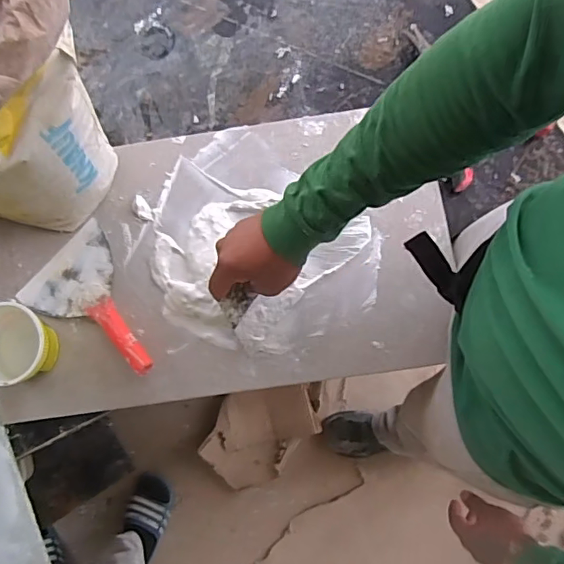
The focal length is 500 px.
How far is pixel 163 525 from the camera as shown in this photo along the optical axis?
1260 millimetres

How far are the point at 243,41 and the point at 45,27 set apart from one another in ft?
1.169

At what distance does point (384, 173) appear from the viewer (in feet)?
1.443

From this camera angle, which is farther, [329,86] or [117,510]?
[117,510]

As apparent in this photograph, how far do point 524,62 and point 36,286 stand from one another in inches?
22.41

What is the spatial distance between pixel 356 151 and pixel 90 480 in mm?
1095

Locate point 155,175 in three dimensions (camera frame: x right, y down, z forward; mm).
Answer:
(-172, -143, 679)

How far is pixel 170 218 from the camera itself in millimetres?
660

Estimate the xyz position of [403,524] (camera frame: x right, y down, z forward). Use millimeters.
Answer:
(324, 649, 1322)

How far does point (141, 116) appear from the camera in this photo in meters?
0.709

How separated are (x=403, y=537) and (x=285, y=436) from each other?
0.409m

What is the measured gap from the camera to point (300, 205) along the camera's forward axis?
1.579 ft

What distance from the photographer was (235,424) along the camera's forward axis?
4.353ft

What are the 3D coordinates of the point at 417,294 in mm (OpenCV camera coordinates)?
(168, 18, 646)

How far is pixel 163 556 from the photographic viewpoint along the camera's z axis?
1.235 m

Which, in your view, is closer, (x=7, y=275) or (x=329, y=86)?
(x=7, y=275)

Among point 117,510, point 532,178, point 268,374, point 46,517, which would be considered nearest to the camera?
point 268,374

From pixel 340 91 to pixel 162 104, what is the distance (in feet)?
0.812

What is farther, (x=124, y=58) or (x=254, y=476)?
(x=254, y=476)

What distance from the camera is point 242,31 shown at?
0.746 meters

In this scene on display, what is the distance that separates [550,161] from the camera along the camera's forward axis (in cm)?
69.9

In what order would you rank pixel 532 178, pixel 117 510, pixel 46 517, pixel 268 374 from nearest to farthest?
pixel 268 374 → pixel 532 178 → pixel 46 517 → pixel 117 510

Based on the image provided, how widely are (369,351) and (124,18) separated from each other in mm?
586
